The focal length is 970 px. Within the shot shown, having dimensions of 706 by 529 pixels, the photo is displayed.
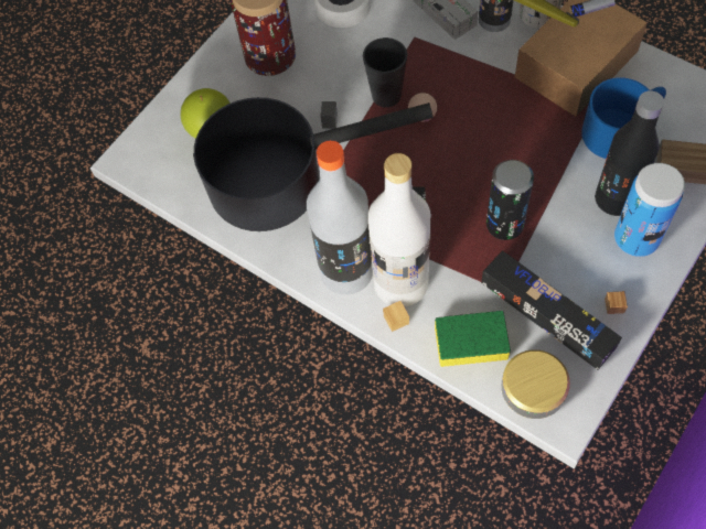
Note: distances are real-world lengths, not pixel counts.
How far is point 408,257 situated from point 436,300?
0.151 meters

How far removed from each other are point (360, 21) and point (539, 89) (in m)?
0.311

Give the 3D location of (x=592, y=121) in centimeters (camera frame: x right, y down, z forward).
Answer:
(33.9, -20.2, 137.1)

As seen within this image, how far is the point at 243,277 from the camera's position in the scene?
2.414 metres

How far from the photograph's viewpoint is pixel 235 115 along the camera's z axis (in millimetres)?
1401

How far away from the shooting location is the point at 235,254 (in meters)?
1.379

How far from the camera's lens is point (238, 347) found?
232.9cm

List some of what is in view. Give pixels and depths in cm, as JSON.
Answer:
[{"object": "can", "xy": [535, 384], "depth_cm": 123.1}, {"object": "bottle", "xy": [399, 236], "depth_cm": 115.5}, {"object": "cup", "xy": [385, 60], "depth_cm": 144.9}]

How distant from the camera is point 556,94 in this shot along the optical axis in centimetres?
144.2

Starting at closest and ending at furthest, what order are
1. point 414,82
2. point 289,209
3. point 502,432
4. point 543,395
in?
point 543,395
point 289,209
point 414,82
point 502,432

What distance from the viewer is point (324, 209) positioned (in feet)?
3.802

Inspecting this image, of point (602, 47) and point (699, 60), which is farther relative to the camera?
point (699, 60)

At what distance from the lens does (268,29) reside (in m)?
1.417

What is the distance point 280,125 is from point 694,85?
2.058 feet

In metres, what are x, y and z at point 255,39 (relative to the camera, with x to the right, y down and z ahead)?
(-0.145, -0.335, 1.435)

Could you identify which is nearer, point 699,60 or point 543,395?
point 543,395

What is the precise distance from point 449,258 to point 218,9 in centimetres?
171.5

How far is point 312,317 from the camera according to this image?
235.3cm
